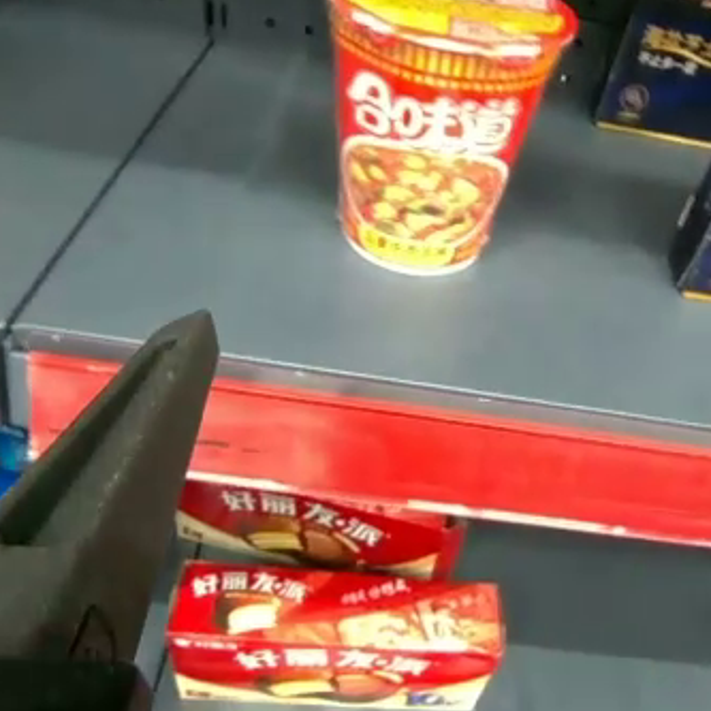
width across the orange box located at [317, 637] = 11.0 cm
physical length of the orange box located at [317, 637] = 25.0 cm
real distance the can located at [449, 39] to the orange box located at [317, 637] = 44.0 cm
range to the orange box located at [317, 637] = 52.4 cm
